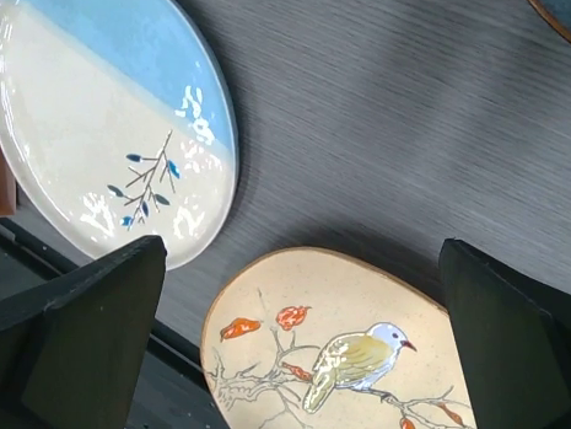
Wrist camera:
Is the spot at pixel 109,240 or the spot at pixel 178,403 the nearer one? Answer: The spot at pixel 109,240 is closest.
Depth of the spot at pixel 558,223 from the viewer? Answer: 0.220 m from the camera.
Estimate the depth separation of the spot at pixel 183,424 relative to the spot at pixel 442,365. Answer: The spot at pixel 183,424 sits 0.151 m further back.
Estimate the camera's range to the spot at pixel 517,421. Answer: The spot at pixel 517,421 sits about 0.094 m away.
What distance separates the spot at pixel 517,421 from the spot at pixel 109,240? Answer: Best guess: 0.315 m.
